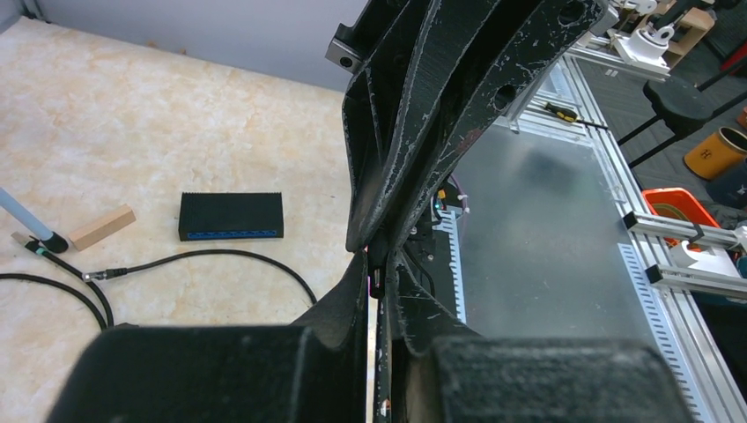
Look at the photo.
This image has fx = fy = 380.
**Question:** Report the longest visible dimension of the small black box. Use centimetres. Digits only.
**Answer:** 13.8

**Question:** Where along the depth axis is the small black box, counting from the camera in centimetres? Digits only.
**Answer:** 54.0

**Question:** How far is it from the small black box at [226, 215] over to the small wooden block at [86, 235] in centimetres? Digits only.
**Answer:** 16.7

**Question:** Distance of the small wooden block from the lens in centimetres? Digits only.
**Answer:** 47.4

